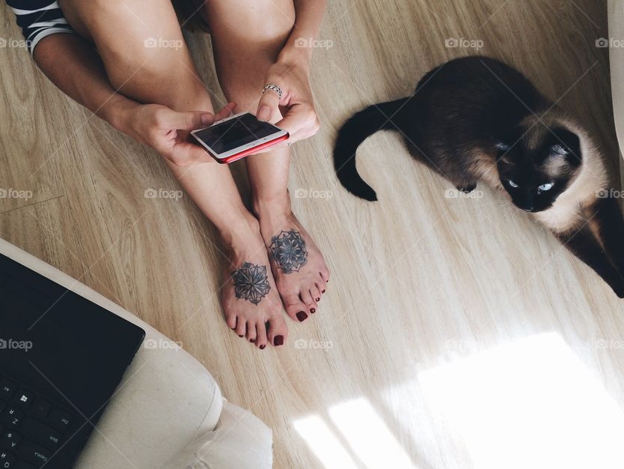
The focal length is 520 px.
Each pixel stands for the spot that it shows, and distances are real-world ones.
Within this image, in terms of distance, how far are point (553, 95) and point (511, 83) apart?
0.22 metres

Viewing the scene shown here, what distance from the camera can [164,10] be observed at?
853mm

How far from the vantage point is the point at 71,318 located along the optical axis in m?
0.67

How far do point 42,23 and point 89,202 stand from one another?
391 millimetres

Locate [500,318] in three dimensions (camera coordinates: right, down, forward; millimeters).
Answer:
(399, 179, 1103)

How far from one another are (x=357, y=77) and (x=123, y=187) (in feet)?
1.95

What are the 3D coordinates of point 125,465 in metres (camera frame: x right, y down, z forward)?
(-0.24, 0.30, 0.66)

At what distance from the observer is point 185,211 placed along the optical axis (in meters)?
1.14

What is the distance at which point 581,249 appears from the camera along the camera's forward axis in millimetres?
1058

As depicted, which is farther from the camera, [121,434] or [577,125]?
[577,125]

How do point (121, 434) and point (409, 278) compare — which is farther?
point (409, 278)

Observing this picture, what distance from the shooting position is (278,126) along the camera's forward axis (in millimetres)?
786

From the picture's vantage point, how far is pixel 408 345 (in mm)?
1089

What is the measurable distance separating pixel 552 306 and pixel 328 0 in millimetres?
878

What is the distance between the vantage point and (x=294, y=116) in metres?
0.82

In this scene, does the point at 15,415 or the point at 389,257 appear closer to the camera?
the point at 15,415

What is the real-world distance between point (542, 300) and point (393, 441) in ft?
1.42

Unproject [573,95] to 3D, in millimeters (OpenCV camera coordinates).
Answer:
(599, -317, 1204)

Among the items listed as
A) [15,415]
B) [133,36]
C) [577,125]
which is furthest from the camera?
[577,125]

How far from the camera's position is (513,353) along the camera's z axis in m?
1.09

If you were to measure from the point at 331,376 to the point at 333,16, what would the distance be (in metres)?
0.84

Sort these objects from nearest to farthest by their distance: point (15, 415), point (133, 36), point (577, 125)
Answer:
point (15, 415), point (133, 36), point (577, 125)

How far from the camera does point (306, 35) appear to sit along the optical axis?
880 millimetres
